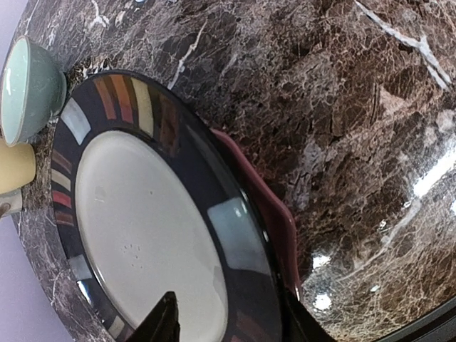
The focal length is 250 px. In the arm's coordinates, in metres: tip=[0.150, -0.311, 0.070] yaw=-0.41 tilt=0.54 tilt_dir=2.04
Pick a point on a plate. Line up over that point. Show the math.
Plate: pixel (155, 217)
Where the gripper would land: (266, 251)
Offset right in the image ≈ -0.065 m
Offset up in the image ≈ 0.022 m
Image right, in the arm's axes = (cos(yaw), sin(yaw)) = (cos(-0.41), sin(-0.41)) = (0.917, -0.399)
Image up, in the arm's axes = (-sin(yaw), cos(yaw)) = (0.399, 0.917)
Move = offset right × image right + offset up × image up = -0.065 × (0.917, -0.399) + 0.022 × (0.399, 0.917) = (-0.051, 0.046) m
Goal = tip + move = (0.150, -0.311) + (-0.051, 0.046) = (0.099, -0.265) m
Length of the move = √((-0.051)² + 0.046²) = 0.069 m
Lined up before moving (within 0.02 m)? 0.069 ≥ 0.02, so no
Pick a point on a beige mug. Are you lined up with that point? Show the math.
Beige mug: pixel (18, 167)
Where the gripper would land: (266, 251)
Offset right in the image ≈ -0.323 m
Offset up in the image ≈ 0.054 m
Image right, in the arm's axes = (cos(yaw), sin(yaw)) = (cos(-0.41), sin(-0.41)) = (0.917, -0.399)
Image up, in the arm's axes = (-sin(yaw), cos(yaw)) = (0.399, 0.917)
Move = offset right × image right + offset up × image up = -0.323 × (0.917, -0.399) + 0.054 × (0.399, 0.917) = (-0.275, 0.178) m
Goal = tip + move = (0.150, -0.311) + (-0.275, 0.178) = (-0.125, -0.133) m
Length of the move = √((-0.275)² + 0.178²) = 0.328 m
Lined up (within 0.02 m)? 0.328 ≥ 0.02, so no
